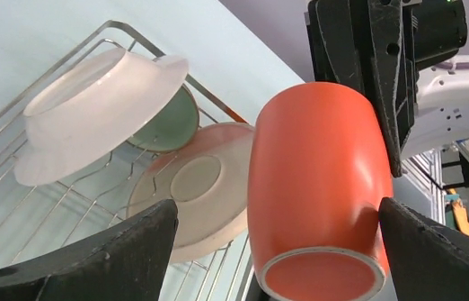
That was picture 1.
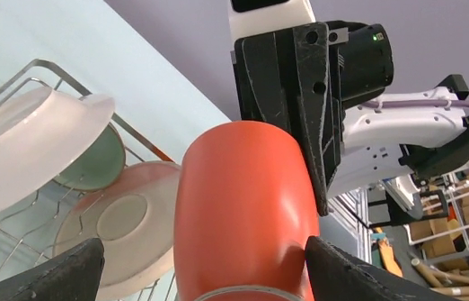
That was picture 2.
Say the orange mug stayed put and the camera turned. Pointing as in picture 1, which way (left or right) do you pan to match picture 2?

right

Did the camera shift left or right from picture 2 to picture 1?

left

